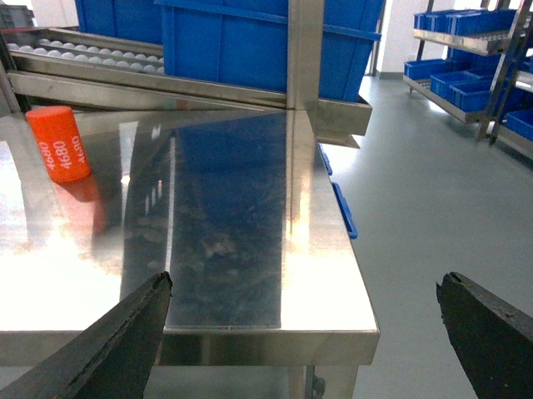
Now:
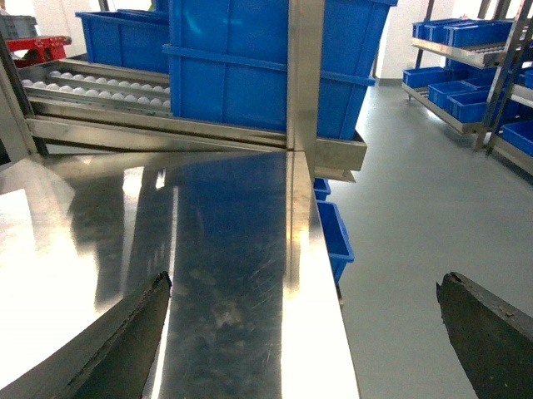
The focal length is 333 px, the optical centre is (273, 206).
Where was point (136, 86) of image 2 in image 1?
[129, 55]
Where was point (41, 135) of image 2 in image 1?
[24, 91]
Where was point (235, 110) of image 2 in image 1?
[232, 69]
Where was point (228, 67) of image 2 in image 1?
[225, 20]
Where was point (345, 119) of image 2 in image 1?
[349, 78]
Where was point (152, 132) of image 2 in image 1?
[144, 90]
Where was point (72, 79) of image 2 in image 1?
[62, 47]
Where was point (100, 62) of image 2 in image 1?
[92, 33]
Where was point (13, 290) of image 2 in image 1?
out of view
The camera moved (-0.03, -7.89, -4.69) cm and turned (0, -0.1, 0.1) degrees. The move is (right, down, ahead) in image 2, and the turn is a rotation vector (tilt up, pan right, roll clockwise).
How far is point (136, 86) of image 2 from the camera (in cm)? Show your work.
In image 1: (129, 55)
Lens distortion: small
Corrected for the turn = (129, 55) rotated by (0, 0.1, -0.1) degrees = (129, 55)
Parallax in y = 55 - 86 = -31 px
Pixels from centre = 55 - 206 = -151 px
Depth = (focal length × move down - pixels from centre × move ahead) / parallax = (333 × (-7.89) - (-151) × (-4.69)) / (-31) = (-2627.37 - 708.19) / (-31) = -3335.56 / (-31) = 107.6 cm
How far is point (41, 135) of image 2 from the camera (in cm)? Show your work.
In image 1: (24, 91)
Lens distortion: small
Corrected for the turn = (24, 91) rotated by (0, 0.1, -0.1) degrees = (25, 92)
Parallax in y = 92 - 135 = -43 px
Pixels from centre = 92 - 206 = -114 px
Depth = (focal length × move down - pixels from centre × move ahead) / parallax = (333 × (-7.89) - (-114) × (-4.69)) / (-43) = (-2627.37 - 534.66) / (-43) = -3162.03 / (-43) = 73.5 cm
